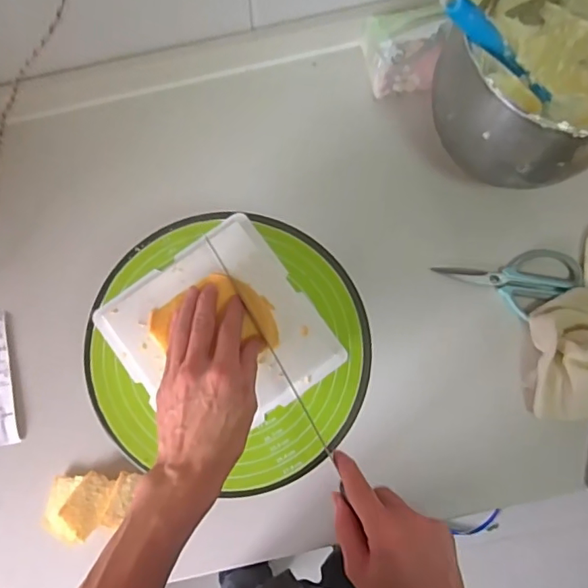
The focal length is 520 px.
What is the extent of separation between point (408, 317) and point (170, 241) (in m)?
0.32

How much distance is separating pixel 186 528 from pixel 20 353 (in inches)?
15.73

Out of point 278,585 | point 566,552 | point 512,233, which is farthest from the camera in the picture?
point 566,552

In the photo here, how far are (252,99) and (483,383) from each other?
48.6 centimetres

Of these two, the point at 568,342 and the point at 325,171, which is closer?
the point at 568,342

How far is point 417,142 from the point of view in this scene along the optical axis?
72.9cm

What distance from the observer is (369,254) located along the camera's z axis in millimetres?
725

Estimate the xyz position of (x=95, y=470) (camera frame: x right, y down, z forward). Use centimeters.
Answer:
(-24.8, 22.0, 61.5)

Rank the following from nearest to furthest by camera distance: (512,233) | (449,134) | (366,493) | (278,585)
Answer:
(366,493)
(278,585)
(449,134)
(512,233)

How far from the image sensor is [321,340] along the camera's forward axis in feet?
1.74

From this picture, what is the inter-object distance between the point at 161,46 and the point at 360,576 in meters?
0.68

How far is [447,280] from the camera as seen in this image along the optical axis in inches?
27.06

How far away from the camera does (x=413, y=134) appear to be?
2.404 feet

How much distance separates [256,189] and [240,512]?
43.1 centimetres

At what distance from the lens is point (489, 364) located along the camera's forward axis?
654 mm

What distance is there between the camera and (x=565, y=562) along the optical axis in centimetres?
138.7

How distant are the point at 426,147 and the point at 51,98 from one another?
48.0 centimetres

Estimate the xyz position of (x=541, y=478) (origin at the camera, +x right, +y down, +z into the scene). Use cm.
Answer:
(30.8, 23.1, 63.3)

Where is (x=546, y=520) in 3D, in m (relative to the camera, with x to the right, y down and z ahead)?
(0.698, 0.631, 1.393)

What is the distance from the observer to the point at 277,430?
0.51 m

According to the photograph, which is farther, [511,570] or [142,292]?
[511,570]

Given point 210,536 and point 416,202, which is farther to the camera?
point 416,202

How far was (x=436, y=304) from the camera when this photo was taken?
683mm
